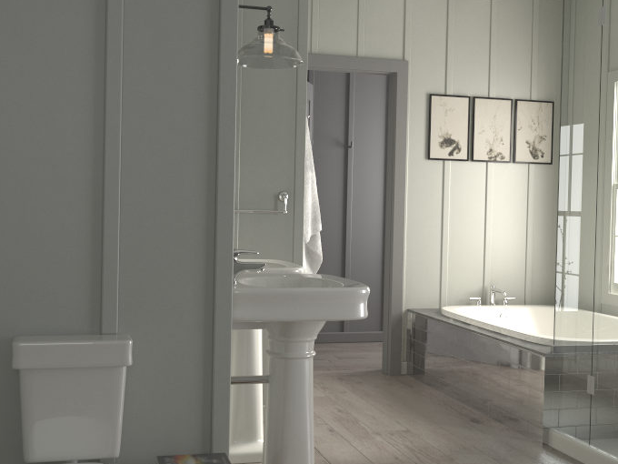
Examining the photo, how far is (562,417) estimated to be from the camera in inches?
159

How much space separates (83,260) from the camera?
2344 millimetres

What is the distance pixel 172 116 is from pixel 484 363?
113 inches

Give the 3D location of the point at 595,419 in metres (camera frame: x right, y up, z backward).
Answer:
(1.32, -0.87, -3.78)

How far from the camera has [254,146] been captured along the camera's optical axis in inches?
169

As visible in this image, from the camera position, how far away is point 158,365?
242 cm

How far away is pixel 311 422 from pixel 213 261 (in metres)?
0.84

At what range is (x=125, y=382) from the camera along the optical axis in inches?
94.2

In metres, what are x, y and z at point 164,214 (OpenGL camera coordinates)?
(-0.43, 0.05, -2.41)

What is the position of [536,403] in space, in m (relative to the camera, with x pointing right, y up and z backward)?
(1.16, -0.87, -4.15)

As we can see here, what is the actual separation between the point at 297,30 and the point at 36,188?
2.36 metres

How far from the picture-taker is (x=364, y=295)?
2.79m

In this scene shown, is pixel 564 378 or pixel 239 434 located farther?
pixel 564 378

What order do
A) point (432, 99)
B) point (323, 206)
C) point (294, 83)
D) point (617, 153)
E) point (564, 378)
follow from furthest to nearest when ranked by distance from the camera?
point (323, 206) → point (432, 99) → point (294, 83) → point (564, 378) → point (617, 153)

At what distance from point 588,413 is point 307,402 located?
1.61m

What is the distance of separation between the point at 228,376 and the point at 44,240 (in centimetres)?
69

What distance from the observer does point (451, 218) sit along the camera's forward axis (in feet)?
18.9

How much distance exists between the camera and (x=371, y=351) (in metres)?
6.55

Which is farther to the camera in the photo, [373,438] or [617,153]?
[373,438]

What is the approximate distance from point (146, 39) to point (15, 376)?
106 centimetres

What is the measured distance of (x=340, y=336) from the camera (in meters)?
6.91

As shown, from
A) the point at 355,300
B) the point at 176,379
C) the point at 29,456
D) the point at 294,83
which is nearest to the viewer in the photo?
the point at 29,456
